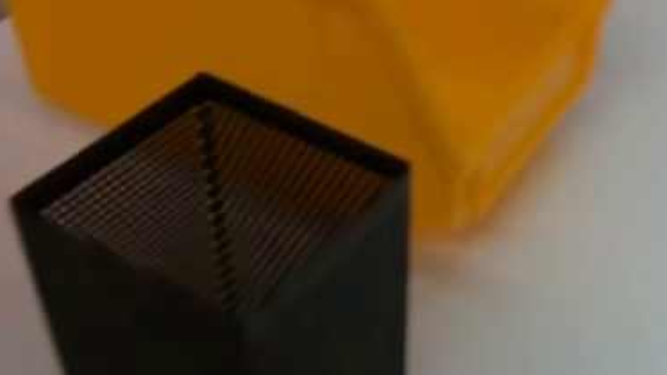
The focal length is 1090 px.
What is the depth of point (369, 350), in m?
0.307
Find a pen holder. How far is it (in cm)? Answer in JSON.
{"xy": [219, 249], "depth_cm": 33.9}
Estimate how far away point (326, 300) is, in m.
0.270
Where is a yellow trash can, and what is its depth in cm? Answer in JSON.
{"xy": [362, 49], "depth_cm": 35.2}
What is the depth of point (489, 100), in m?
0.489
